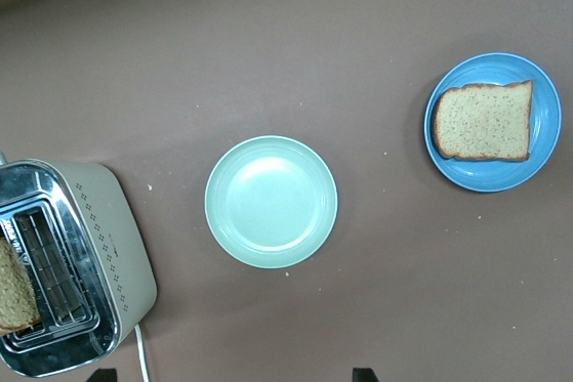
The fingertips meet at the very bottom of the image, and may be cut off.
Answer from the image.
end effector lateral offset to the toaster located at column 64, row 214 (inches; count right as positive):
-8.3
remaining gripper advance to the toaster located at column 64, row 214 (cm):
28.3
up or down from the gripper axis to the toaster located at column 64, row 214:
up
